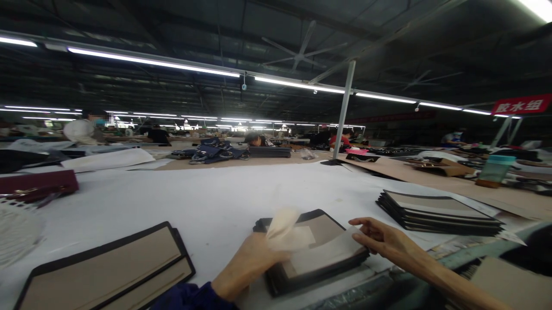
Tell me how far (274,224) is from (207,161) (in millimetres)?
1033

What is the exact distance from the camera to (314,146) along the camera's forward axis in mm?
2402

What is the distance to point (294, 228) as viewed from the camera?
25.2 cm

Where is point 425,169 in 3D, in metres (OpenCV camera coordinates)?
(1.061, 0.116, 0.941)

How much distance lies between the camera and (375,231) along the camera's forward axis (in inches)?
10.70

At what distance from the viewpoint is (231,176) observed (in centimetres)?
80.5

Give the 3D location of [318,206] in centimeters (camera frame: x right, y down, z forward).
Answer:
(16.2, 24.0, 49.1)

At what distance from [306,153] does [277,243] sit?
1.307 meters

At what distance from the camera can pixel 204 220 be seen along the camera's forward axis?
1.255ft

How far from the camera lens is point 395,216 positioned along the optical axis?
40.9cm

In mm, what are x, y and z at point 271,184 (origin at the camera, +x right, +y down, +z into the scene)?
(-12, 186, 695)

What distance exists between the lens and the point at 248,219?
1.324 feet

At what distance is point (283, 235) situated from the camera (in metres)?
0.246

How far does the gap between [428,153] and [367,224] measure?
207.1 cm

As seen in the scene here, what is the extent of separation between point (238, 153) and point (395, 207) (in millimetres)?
1190

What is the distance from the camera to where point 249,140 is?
182.2cm
